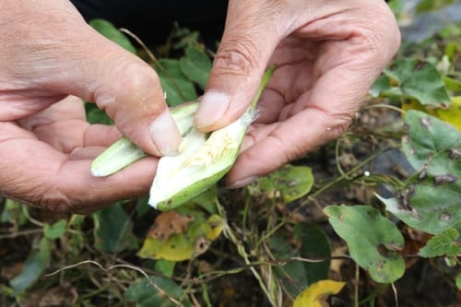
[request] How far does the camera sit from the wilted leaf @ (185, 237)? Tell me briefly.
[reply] 410 millimetres, roughly.
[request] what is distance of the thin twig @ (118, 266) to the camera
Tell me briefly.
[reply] 398 millimetres, roughly.
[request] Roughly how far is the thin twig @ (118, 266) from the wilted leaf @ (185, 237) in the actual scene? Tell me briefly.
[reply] ~36 millimetres
